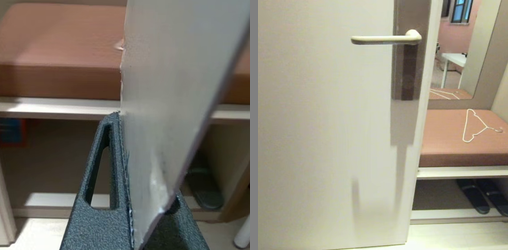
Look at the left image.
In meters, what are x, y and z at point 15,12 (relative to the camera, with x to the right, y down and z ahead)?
(-0.331, -0.340, 0.858)

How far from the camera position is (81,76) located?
2.143 ft

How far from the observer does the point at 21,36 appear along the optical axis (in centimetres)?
72.3

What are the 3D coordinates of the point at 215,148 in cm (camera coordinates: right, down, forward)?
(28.7, 7.6, 95.8)

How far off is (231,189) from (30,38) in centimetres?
69.0

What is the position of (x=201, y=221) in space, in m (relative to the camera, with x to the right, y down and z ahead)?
(0.239, 0.307, 0.937)

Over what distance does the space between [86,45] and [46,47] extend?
3.83 inches

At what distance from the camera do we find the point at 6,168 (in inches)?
37.13

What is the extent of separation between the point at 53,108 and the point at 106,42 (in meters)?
0.218

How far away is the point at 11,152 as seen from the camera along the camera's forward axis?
100.1 cm

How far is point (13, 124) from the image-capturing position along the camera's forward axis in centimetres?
95.8

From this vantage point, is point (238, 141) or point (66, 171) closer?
point (238, 141)

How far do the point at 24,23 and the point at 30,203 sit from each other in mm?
530

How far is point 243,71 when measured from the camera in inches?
27.05

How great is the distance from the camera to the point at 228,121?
700mm

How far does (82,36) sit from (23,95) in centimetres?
21.9

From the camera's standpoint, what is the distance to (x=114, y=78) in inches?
26.11

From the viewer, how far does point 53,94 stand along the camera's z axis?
0.674 m

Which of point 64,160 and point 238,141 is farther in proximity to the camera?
point 64,160

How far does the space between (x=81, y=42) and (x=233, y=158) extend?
1.728 feet

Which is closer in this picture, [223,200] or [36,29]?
[36,29]
